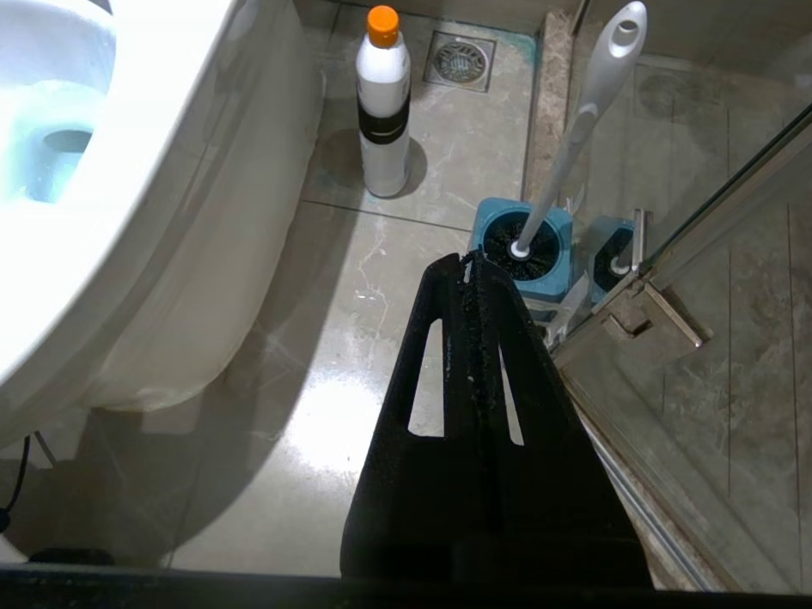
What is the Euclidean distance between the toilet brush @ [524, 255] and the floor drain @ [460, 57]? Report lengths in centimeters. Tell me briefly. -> The estimated distance from the floor drain @ [460, 57] to the toilet brush @ [524, 255] is 43.4 centimeters.
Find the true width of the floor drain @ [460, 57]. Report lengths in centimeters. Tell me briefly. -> The floor drain @ [460, 57] has a width of 9.6 centimeters.
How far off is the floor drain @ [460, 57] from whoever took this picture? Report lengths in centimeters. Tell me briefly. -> The camera sees the floor drain @ [460, 57] at a depth of 86.0 centimeters.
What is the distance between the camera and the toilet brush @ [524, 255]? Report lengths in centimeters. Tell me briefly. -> The z-distance from the camera to the toilet brush @ [524, 255] is 58.1 centimeters.
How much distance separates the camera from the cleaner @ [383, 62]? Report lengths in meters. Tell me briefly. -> The distance between the lens and the cleaner @ [383, 62] is 0.564 meters.
